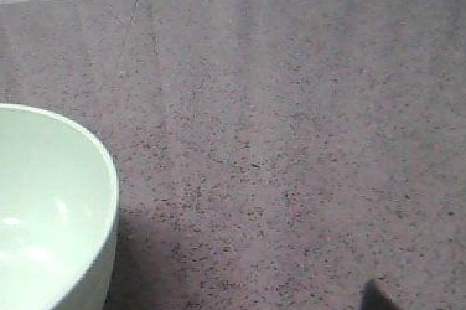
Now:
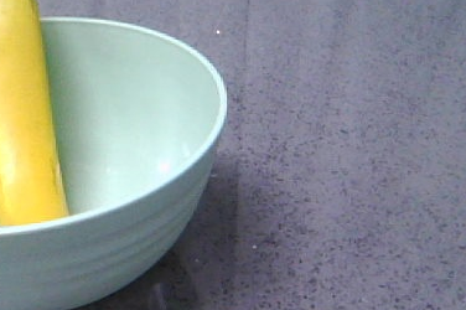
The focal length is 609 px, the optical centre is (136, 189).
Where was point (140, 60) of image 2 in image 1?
[31, 139]
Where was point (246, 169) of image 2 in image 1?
[162, 224]
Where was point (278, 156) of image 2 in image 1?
[193, 204]
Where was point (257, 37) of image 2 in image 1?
[161, 72]
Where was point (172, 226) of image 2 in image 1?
out of view
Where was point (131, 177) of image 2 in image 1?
[44, 259]
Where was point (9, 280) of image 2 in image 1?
out of view
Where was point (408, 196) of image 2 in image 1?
[323, 229]
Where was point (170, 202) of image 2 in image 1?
out of view
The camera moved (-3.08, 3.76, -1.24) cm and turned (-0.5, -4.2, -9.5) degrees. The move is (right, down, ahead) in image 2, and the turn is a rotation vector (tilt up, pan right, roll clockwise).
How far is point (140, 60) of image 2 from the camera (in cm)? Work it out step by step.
In image 1: (31, 139)
Lens distortion: small
Corrected for the turn = (31, 139) rotated by (0.5, 4.2, 9.5) degrees = (86, 121)
Shift in y = 121 - 60 = 61 px
Pixels from centre = 121 - 189 = -68 px
Depth = (focal length · move down - pixels from centre · move ahead) / shift = (609 · 3.76 - (-68) · (-1.24)) / 61 = (2289.84 - 84.32) / 61 = 2205.52 / 61 = 36.2 cm
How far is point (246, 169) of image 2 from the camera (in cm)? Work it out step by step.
In image 1: (162, 224)
Lens distortion: small
Corrected for the turn = (162, 224) rotated by (0.5, 4.2, 9.5) degrees = (201, 226)
Shift in y = 226 - 169 = 57 px
Pixels from centre = 226 - 189 = 37 px
Depth = (focal length · move down - pixels from centre · move ahead) / shift = (609 · 3.76 - 37 · (-1.24)) / 57 = (2289.84 - (-45.88)) / 57 = 2335.72 / 57 = 41.0 cm
